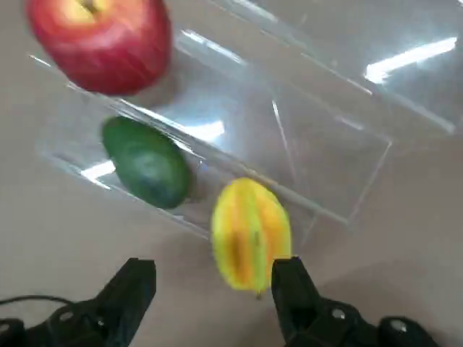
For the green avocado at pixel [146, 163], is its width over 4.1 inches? No.
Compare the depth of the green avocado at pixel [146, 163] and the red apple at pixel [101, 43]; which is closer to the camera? The red apple.
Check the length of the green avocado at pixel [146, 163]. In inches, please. 3.7 inches.
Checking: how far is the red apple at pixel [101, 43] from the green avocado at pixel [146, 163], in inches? 4.0 inches.
